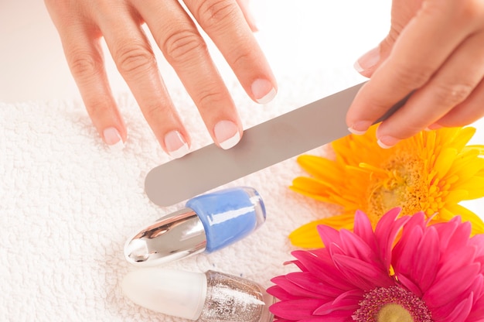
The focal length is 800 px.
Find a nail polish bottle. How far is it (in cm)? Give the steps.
Location: (199, 227)
Opposite edges: (124, 255), (262, 202)
Apparent size = sqrt((262 - 124)^2 + (255 - 202)^2) = 148 px
Real size ≈ 6.8 cm
Depth = focal length * real size / apparent size = 800 * 6.8 / 148 = 36.8 cm
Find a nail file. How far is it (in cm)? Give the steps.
Location: (253, 150)
Opposite edges: (147, 194), (404, 99)
Apparent size = sqrt((404 - 147)^2 + (194 - 99)^2) = 274 px
Real size ≈ 12.2 cm
Depth = focal length * real size / apparent size = 800 * 12.2 / 274 = 35.6 cm
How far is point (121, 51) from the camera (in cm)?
39.0
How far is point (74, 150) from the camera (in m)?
0.397
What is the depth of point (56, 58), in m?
0.441
